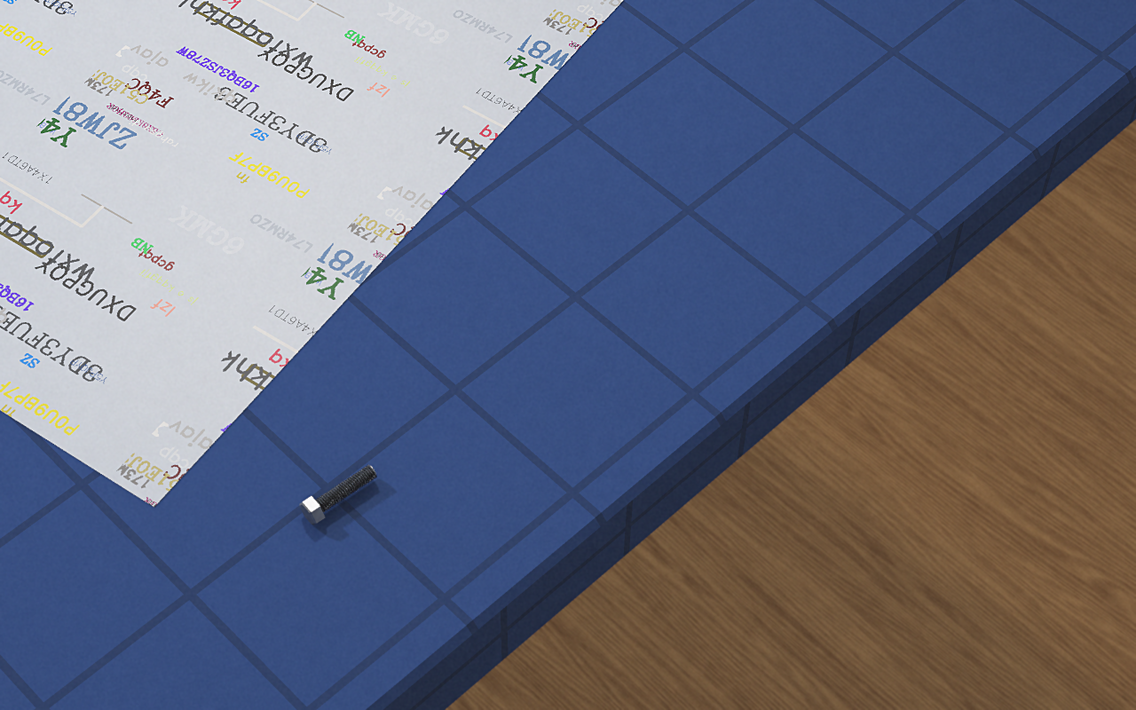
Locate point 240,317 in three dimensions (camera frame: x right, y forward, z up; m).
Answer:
(-0.086, 0.549, 0.010)

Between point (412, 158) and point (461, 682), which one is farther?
point (412, 158)

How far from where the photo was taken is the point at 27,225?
566 millimetres

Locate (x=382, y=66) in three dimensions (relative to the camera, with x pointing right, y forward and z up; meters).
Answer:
(-0.054, 0.602, 0.083)

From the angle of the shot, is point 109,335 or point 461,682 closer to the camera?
point 461,682

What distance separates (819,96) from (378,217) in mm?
132

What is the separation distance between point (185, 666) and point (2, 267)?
0.133 m

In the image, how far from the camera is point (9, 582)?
50.2 centimetres

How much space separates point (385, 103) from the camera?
593mm

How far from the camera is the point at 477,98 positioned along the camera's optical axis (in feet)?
1.952

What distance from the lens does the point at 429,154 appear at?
58.2cm

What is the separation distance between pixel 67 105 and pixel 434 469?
163 millimetres

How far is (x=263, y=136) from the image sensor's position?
586 millimetres

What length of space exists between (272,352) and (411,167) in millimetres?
72

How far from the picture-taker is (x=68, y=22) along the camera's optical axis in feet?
2.003

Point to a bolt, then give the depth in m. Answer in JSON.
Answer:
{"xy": [335, 494], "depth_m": 0.512}

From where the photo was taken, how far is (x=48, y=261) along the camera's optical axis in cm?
55.9

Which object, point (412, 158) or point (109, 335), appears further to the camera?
point (412, 158)
